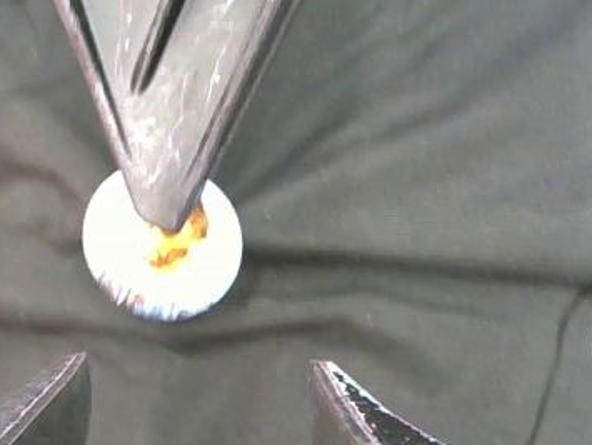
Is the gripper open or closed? The gripper looks open, with its fingers spread apart.
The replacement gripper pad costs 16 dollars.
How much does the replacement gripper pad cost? The replacement gripper pad costs 16 dollars.
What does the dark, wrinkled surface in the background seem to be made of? Fabric
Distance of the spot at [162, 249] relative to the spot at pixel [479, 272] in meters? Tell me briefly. They're about 0.106 metres apart.
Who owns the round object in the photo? The photo can't tell us who owns it.
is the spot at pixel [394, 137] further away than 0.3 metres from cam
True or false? false
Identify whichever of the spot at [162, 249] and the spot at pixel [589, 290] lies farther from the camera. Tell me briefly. The spot at pixel [589, 290] is the farther one.
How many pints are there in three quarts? Six pints
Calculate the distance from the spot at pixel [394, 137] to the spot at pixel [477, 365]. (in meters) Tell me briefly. ~0.081 metres
